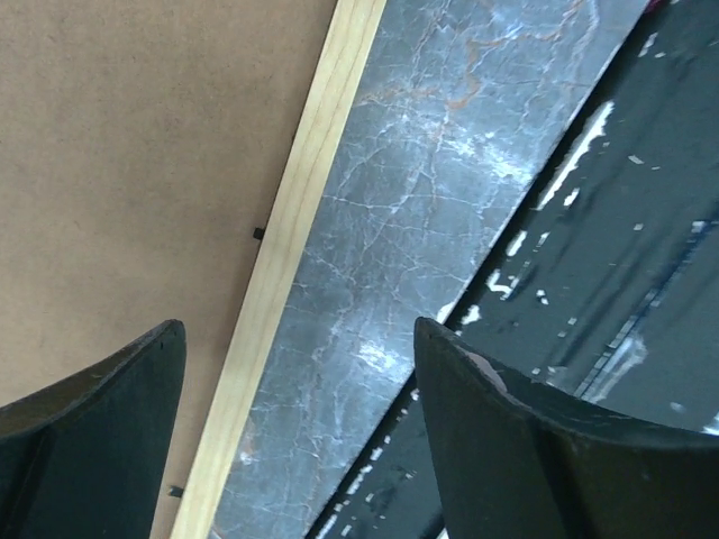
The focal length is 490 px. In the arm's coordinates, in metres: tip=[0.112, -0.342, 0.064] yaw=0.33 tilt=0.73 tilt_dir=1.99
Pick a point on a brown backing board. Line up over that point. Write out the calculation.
Brown backing board: at (56, 135)
Where the gripper would land: (309, 294)
Gap right in the image ≈ -0.101 m
Gap up in the image ≈ 0.065 m
Image right, in the arm's axes = (cos(yaw), sin(yaw)) = (cos(0.33), sin(0.33)) = (0.946, 0.324)
Image up, in the arm's axes = (-sin(yaw), cos(yaw)) = (-0.324, 0.946)
Move = gap right · image right + gap up · image up = -0.101 · (0.946, 0.324) + 0.065 · (-0.324, 0.946) = (-0.117, 0.029) m
Goal = tip + move = (0.112, -0.342) + (-0.117, 0.029) = (-0.005, -0.313) m
Distance to move = √((-0.117)² + 0.029²) = 0.121 m
Already lined up (within 0.02 m)? 0.121 ≥ 0.02, so no
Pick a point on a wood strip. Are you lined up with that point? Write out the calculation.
Wood strip: at (344, 73)
Where the gripper would land: (309, 294)
Gap right in the image ≈ 0.014 m
Gap up in the image ≈ 0.086 m
Image right, in the arm's axes = (cos(yaw), sin(yaw)) = (cos(0.33), sin(0.33)) = (0.946, 0.324)
Image up, in the arm's axes = (-sin(yaw), cos(yaw)) = (-0.324, 0.946)
Move = gap right · image right + gap up · image up = 0.014 · (0.946, 0.324) + 0.086 · (-0.324, 0.946) = (-0.015, 0.086) m
Goal = tip + move = (0.112, -0.342) + (-0.015, 0.086) = (0.097, -0.256) m
Distance to move = √((-0.015)² + 0.086²) = 0.087 m
Lined up (within 0.02 m)? 0.087 ≥ 0.02, so no
